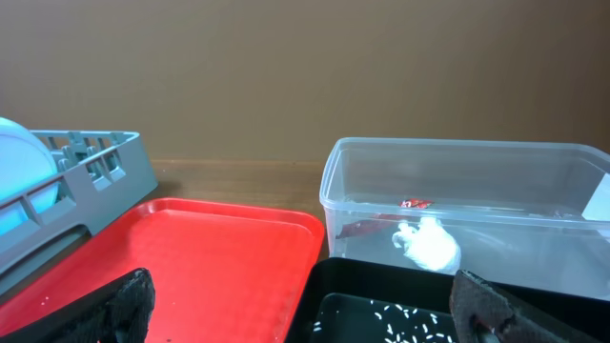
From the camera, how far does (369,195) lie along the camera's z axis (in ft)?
1.541

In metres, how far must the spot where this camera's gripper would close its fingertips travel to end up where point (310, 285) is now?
0.210

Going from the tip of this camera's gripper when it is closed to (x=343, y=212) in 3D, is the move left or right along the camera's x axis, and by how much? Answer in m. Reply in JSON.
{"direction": "right", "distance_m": 0.039}

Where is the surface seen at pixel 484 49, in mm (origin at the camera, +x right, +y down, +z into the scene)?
(300, -200, 503)

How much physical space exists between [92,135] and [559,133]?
835 mm

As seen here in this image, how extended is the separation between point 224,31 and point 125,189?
0.321 meters

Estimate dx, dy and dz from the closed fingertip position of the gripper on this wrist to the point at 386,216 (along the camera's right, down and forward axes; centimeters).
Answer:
(7.6, 0.6, 18.3)

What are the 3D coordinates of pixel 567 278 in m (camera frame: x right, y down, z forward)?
(0.238, 0.097, 0.275)

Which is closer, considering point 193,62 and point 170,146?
point 193,62

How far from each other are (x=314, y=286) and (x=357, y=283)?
0.048 m

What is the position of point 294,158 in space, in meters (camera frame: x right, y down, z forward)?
(-0.017, -0.025, 0.644)

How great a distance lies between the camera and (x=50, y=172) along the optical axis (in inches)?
15.23

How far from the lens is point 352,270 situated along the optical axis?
31.0 cm

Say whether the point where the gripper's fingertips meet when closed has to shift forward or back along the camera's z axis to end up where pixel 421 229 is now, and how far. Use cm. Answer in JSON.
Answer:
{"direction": "forward", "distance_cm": 18.3}

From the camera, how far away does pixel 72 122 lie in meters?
0.691

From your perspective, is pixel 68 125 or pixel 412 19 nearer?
pixel 412 19

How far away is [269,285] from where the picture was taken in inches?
13.26

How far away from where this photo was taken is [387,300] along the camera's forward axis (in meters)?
0.307

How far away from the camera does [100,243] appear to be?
0.407 metres

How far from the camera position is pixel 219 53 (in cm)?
57.4

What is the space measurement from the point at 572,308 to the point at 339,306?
0.641 feet

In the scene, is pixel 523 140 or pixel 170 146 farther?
pixel 170 146

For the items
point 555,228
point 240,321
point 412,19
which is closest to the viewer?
point 555,228

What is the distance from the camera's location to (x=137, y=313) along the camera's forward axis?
86mm

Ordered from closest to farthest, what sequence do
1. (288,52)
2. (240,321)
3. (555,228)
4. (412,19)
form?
(555,228), (240,321), (412,19), (288,52)

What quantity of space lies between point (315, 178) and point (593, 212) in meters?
0.377

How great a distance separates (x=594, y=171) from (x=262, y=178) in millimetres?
467
